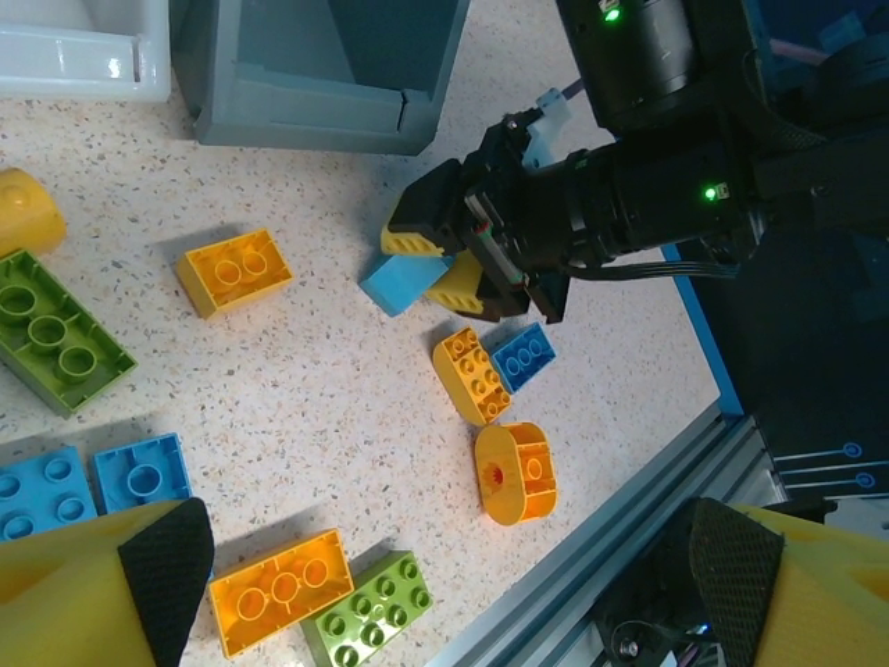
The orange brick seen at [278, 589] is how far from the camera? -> 24.8 cm.
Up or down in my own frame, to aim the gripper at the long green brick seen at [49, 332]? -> Down.
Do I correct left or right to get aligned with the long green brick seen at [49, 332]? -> Left.
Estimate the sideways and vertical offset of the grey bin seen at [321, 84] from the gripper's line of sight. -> 7.4 cm left / 6.0 cm up.
